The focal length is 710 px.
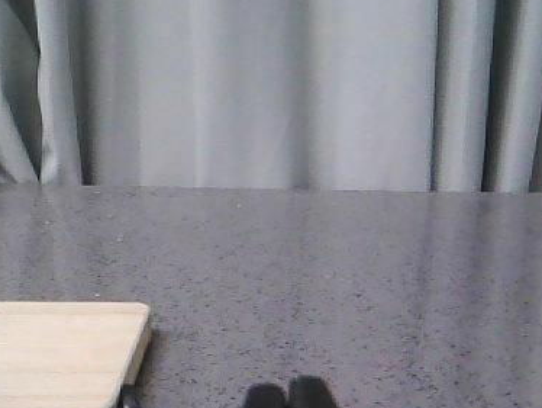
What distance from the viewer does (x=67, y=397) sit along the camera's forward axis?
0.295 metres

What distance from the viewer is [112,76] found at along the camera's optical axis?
71.8 cm

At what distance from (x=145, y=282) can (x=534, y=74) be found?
0.424 m

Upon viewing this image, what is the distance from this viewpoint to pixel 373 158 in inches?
27.57

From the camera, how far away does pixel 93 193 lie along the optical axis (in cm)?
67.2

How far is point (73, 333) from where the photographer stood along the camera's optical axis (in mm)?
352

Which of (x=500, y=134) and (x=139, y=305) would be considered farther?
(x=500, y=134)

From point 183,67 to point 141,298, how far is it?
31.5 centimetres

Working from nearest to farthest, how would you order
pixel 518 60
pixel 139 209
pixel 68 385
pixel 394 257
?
pixel 68 385 < pixel 394 257 < pixel 139 209 < pixel 518 60

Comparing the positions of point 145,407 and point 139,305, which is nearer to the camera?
point 145,407

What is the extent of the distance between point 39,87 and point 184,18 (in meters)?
0.150

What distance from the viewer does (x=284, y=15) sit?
2.189 ft

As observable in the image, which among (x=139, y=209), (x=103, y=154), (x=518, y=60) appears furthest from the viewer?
(x=103, y=154)

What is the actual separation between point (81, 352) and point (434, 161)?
0.460 meters

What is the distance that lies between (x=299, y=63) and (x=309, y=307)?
0.322 metres

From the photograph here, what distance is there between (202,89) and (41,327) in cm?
37.1

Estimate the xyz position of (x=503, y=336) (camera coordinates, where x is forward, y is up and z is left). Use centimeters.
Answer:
(39.3, -7.4, -13.1)

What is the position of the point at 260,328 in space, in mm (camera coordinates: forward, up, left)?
(400, -71, 6)

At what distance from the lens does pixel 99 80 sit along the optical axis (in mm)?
715

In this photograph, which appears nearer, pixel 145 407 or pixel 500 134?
pixel 145 407

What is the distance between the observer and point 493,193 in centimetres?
69.2

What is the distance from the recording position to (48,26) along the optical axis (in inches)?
25.91

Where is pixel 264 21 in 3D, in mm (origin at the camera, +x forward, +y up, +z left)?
(667, 168, 6)
